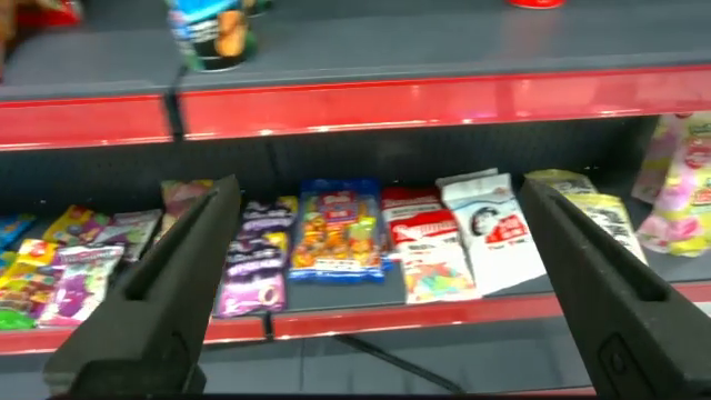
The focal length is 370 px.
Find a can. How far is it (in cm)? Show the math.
Position in the image: (208, 21)
Endpoints: (174, 35), (252, 35)
Size in the image = 252 - 174 = 78 px
True size: about 6.5 cm
Distance from the camera = focal length * true size / size in the image = 370 * 6.5 / 78 = 30.8 cm
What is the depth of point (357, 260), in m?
0.64
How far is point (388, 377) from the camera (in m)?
0.92
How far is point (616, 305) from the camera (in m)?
0.08
